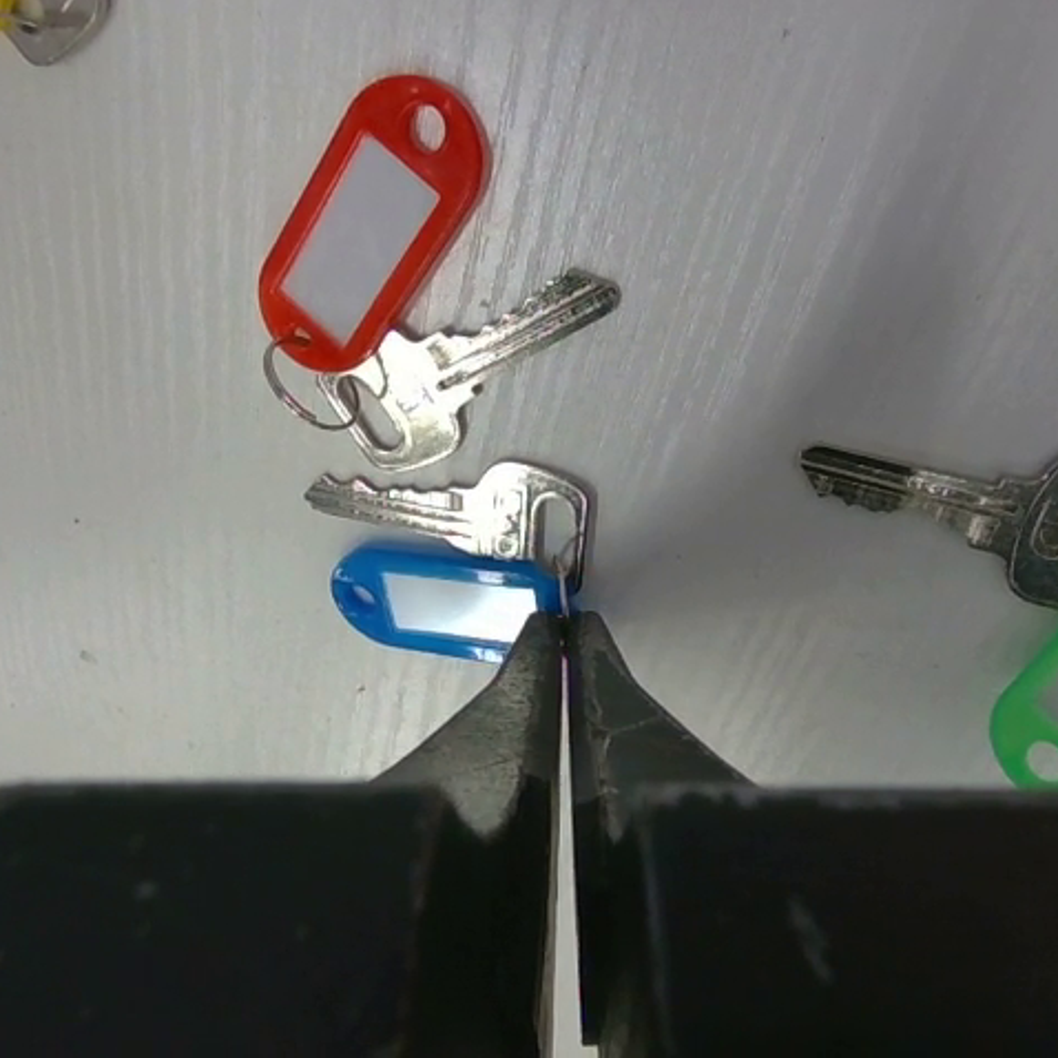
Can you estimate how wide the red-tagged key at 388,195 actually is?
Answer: 2.3 cm.
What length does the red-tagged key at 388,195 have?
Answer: 4.9 cm.
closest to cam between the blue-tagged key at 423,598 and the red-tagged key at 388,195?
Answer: The red-tagged key.
